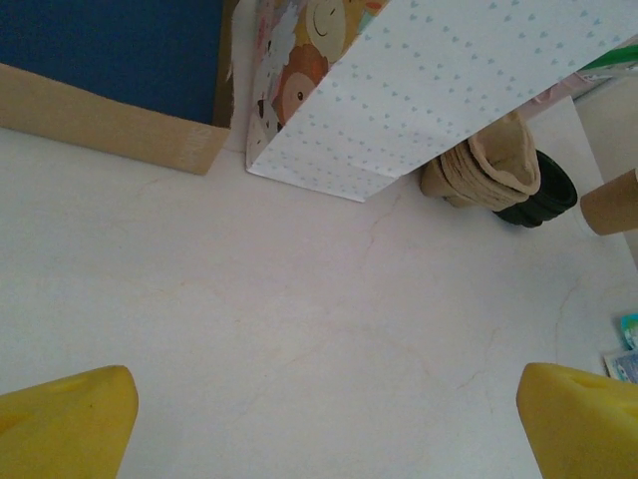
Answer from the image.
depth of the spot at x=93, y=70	261 mm.
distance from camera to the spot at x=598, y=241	586 mm.
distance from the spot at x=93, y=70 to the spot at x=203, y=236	133 mm.
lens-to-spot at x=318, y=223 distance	322 mm.
